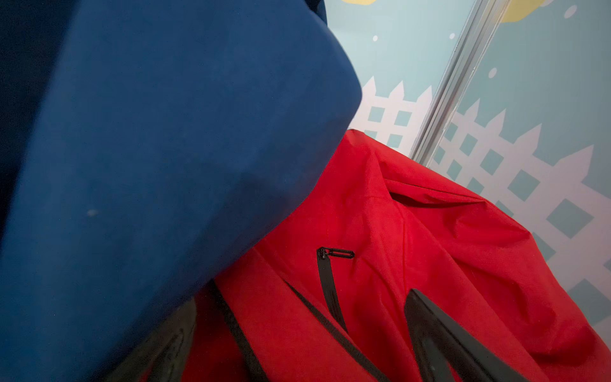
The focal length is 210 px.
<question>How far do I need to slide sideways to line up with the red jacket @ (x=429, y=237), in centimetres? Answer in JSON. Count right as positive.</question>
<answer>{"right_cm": 13}</answer>
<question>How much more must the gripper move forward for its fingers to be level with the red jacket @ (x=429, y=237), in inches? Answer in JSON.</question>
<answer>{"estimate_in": 5}</answer>
